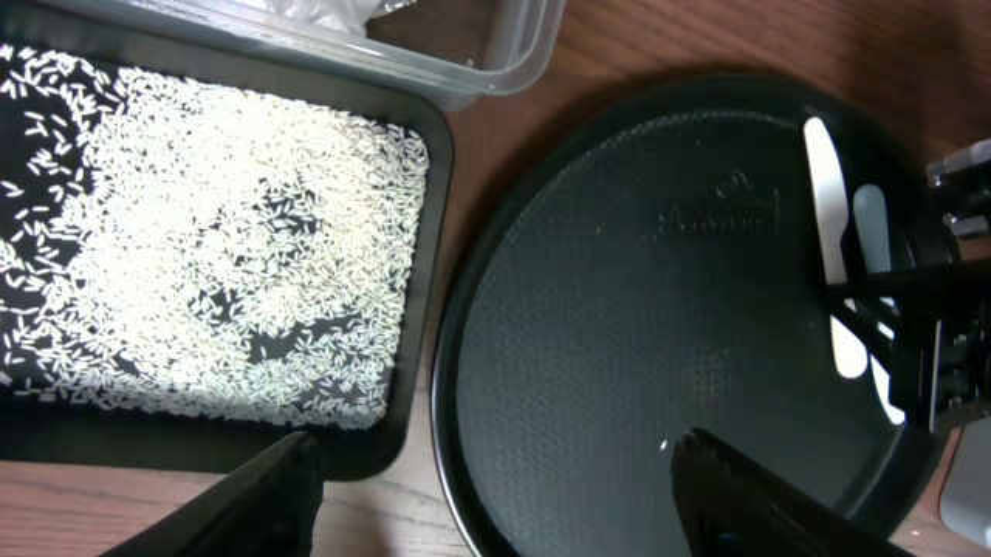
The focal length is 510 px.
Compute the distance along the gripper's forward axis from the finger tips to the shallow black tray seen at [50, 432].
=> Approx. 10.9 cm.
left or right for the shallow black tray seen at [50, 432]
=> Left.
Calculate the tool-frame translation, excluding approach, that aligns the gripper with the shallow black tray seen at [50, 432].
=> Left by 21.3 cm, down by 9.7 cm.
